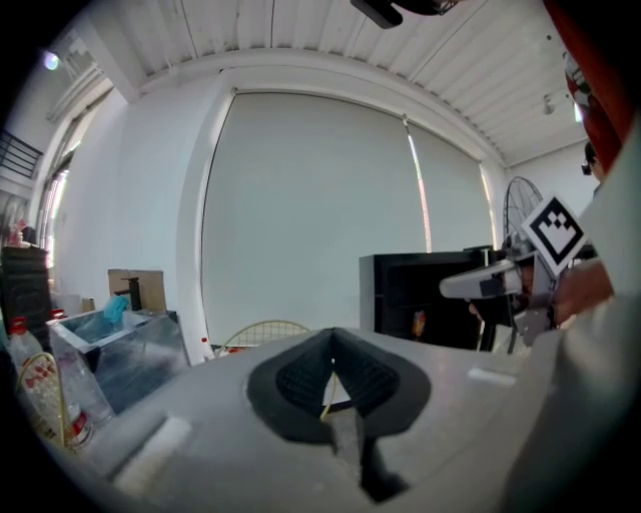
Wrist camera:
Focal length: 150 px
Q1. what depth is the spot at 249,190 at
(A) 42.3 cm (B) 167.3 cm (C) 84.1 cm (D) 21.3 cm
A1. C

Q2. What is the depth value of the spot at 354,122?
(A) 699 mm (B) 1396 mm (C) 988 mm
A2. C

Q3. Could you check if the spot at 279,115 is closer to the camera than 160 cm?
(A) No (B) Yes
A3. B

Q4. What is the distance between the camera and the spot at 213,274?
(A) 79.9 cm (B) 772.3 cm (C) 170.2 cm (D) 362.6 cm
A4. A

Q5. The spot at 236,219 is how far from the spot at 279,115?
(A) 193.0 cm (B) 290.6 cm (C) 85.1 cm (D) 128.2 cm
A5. C

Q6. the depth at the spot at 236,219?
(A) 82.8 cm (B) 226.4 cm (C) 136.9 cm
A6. A

